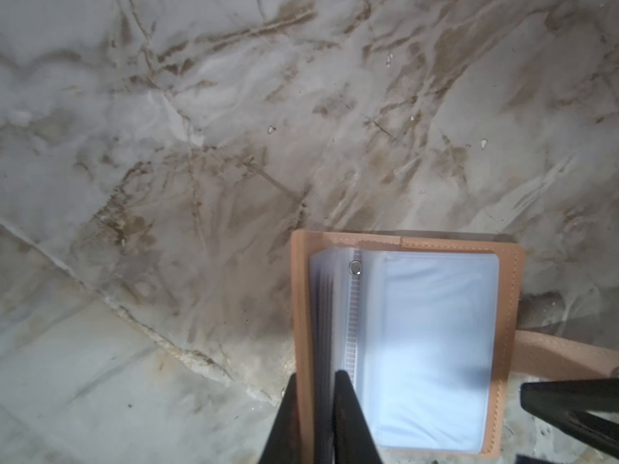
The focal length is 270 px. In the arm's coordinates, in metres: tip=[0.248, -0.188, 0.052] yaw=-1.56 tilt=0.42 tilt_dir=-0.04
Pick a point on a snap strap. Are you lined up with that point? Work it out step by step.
Snap strap: pixel (554, 355)
Going straight down, the gripper lands at: (318, 386)
Gap right in the picture ≈ 0.108 m
Gap up in the picture ≈ -0.003 m
Picture right, in the arm's axes = (cos(yaw), sin(yaw)) = (cos(-1.56), sin(-1.56)) = (0.011, -1.000)
Picture up, in the arm's axes = (-sin(yaw), cos(yaw)) = (1.000, 0.011)
Move = gap right · picture right + gap up · picture up = 0.108 · (0.011, -1.000) + (-0.003) · (1.000, 0.011) = (-0.002, -0.108) m
New position = tip + move = (0.248, -0.188) + (-0.002, -0.108) = (0.246, -0.296) m
Distance to move = √((-0.002)² + (-0.108)²) = 0.108 m
Lined up (within 0.02 m)? 0.108 ≥ 0.02, so no
